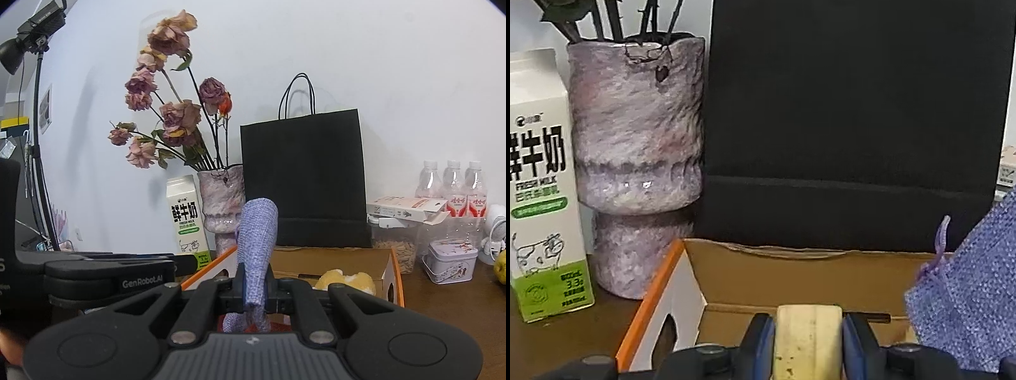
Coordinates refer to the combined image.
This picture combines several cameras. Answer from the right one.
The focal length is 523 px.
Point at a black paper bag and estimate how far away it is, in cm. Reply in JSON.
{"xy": [860, 87], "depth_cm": 41.9}
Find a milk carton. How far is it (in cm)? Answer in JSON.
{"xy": [536, 185], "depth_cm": 39.1}
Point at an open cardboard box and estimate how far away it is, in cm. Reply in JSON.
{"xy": [812, 273], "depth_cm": 45.7}
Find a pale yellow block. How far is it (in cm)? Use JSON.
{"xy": [806, 347], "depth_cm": 12.8}
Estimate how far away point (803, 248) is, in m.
0.460
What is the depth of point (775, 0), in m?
0.399
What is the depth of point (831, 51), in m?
0.411
